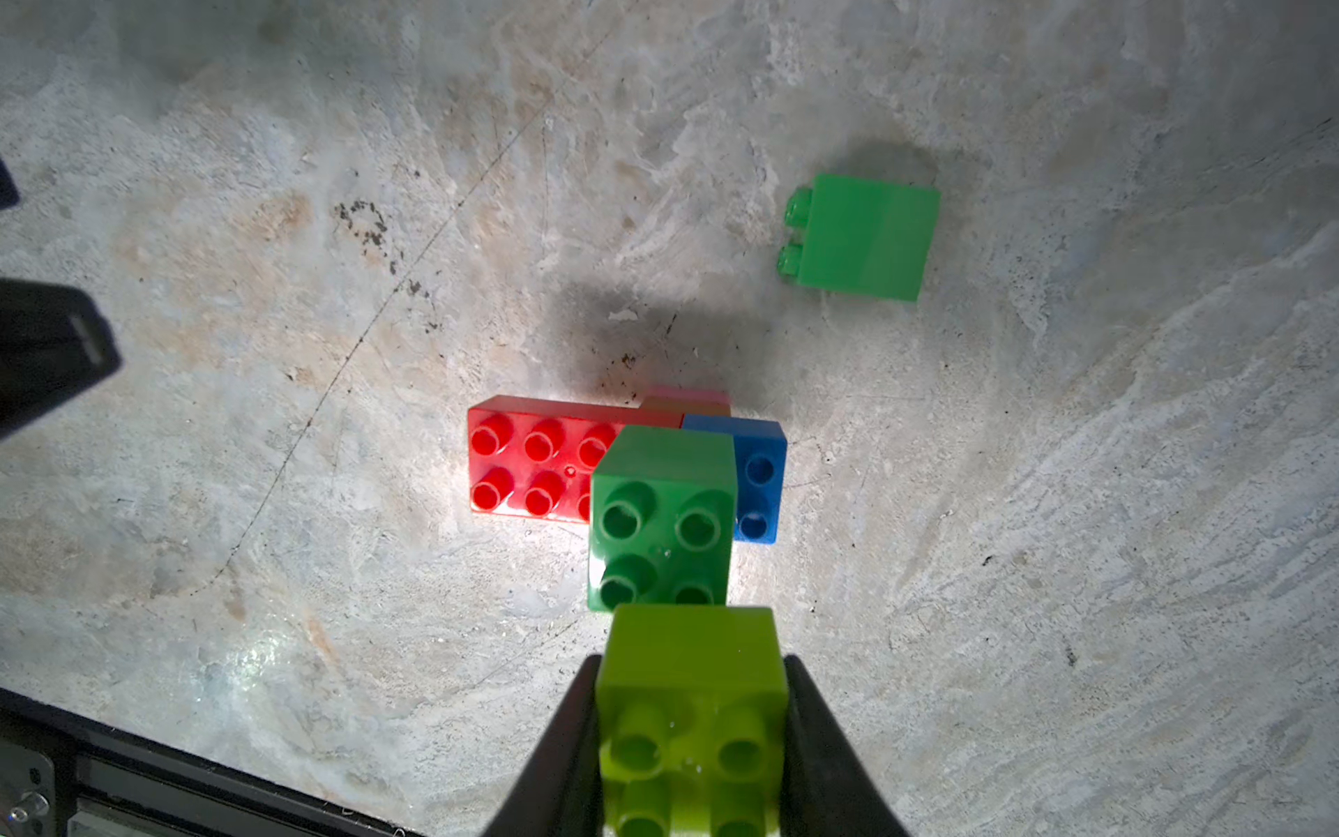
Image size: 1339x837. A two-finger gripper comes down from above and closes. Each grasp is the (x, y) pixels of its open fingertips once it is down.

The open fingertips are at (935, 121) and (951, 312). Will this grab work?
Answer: No

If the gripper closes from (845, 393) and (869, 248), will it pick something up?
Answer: No

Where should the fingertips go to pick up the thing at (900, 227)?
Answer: [[825, 326], [857, 158]]

